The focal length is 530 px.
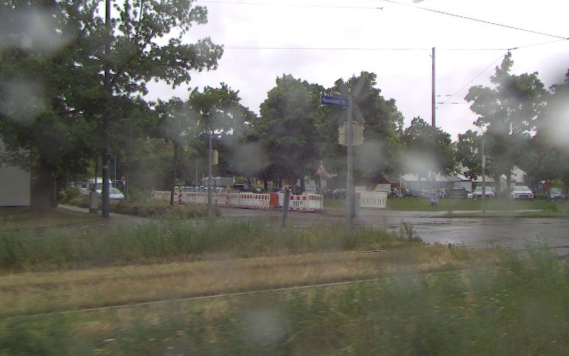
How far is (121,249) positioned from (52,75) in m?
9.77

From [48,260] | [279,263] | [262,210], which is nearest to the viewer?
[279,263]

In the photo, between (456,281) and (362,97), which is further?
(362,97)

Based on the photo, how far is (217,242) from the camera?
11.8 meters

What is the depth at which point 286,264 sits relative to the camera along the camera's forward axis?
9.07 meters

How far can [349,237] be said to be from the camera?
13.3 metres

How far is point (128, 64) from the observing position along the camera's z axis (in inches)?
942

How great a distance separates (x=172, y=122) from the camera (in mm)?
26198

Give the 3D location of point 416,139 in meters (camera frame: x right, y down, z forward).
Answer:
(15.37, -4.27, 62.78)

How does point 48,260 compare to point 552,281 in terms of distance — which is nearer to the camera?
point 552,281

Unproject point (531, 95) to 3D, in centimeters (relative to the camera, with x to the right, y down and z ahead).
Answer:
(1592, -509, 3489)

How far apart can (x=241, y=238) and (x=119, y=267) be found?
373 centimetres

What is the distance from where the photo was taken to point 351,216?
46.2 ft

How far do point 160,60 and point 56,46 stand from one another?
916 cm

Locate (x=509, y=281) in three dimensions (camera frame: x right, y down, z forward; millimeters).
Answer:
(2432, 1077, 5838)

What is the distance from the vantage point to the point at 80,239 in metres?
10.2

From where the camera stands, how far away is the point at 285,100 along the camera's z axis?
149 ft

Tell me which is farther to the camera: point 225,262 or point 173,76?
point 173,76

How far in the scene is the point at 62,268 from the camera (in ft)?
28.8

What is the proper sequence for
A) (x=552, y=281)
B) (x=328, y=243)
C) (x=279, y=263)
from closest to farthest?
(x=552, y=281), (x=279, y=263), (x=328, y=243)

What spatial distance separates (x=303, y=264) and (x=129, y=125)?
1288cm

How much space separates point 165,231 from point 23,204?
18.2 m

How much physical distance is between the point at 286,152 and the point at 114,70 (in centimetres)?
2196
